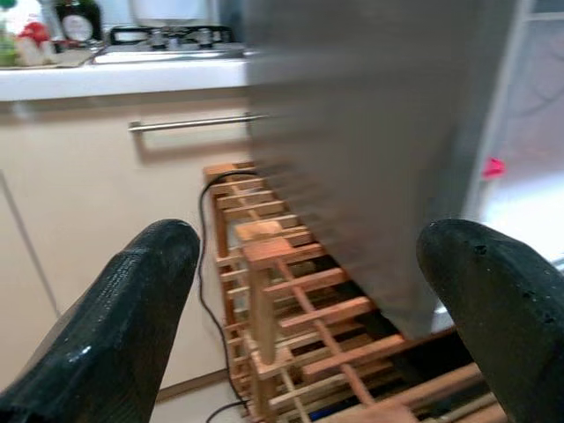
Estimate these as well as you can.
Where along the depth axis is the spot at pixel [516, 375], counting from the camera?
67 mm
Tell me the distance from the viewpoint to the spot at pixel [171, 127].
542 mm
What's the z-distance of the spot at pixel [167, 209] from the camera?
610 mm
